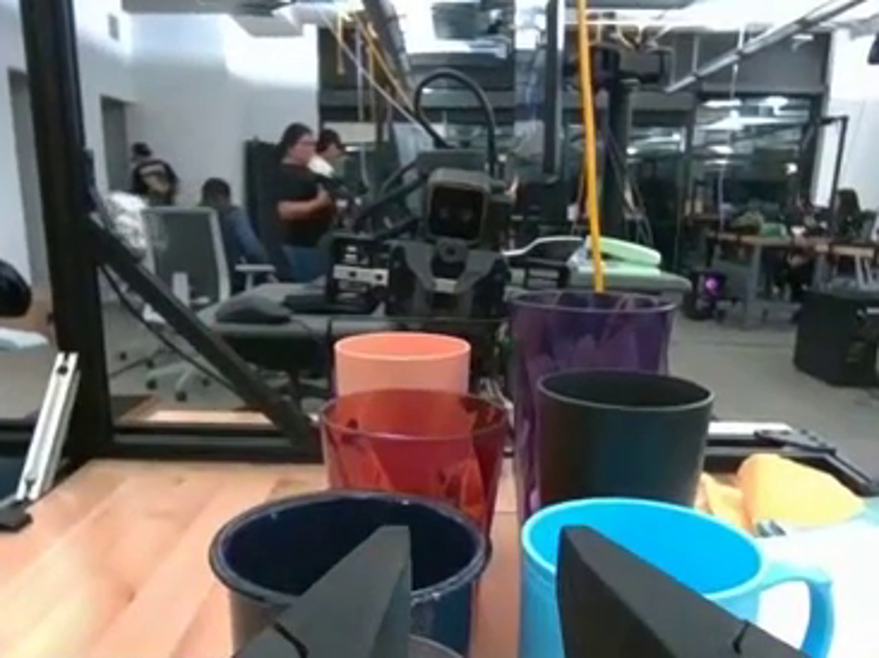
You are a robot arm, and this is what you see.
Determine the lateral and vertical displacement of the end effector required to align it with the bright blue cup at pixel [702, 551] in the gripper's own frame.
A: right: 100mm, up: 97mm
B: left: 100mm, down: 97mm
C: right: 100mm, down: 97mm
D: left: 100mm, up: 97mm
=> C
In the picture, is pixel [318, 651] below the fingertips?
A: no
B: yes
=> B
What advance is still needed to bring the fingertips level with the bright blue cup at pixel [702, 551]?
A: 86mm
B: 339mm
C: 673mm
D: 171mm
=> D
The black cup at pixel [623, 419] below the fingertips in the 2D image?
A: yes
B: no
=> B
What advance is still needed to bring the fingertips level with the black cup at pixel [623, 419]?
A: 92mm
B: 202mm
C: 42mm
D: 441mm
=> B
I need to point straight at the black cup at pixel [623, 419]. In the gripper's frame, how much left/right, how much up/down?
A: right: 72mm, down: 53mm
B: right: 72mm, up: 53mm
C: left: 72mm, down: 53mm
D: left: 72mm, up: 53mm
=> A
